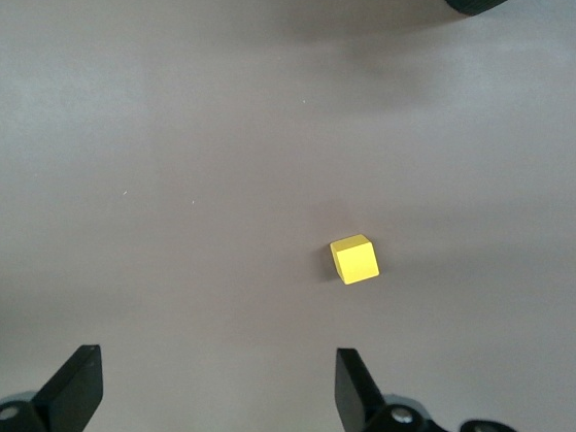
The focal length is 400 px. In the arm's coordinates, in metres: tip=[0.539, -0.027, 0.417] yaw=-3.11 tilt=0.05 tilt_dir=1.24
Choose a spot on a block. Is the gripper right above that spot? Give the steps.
Block: pixel (353, 261)
Going straight down, the gripper lands at: (243, 206)
Offset right in the picture: about 0.152 m
Offset up in the picture: about -0.071 m
Picture right, in the arm's axes = (cos(yaw), sin(yaw)) = (cos(-3.11), sin(-3.11)) = (-1.000, -0.032)
Picture up, in the arm's axes = (-sin(yaw), cos(yaw)) = (0.032, -1.000)
Move = offset right * picture right + offset up * picture up = 0.152 * (-1.000, -0.032) + (-0.071) * (0.032, -1.000) = (-0.154, 0.066) m
Target = tip + move = (0.539, -0.027) + (-0.154, 0.066) = (0.385, 0.039) m
Length of the move = sqrt((-0.154)^2 + 0.066^2) = 0.168 m
Lined up (within 0.02 m)? 0.168 >= 0.02, so no
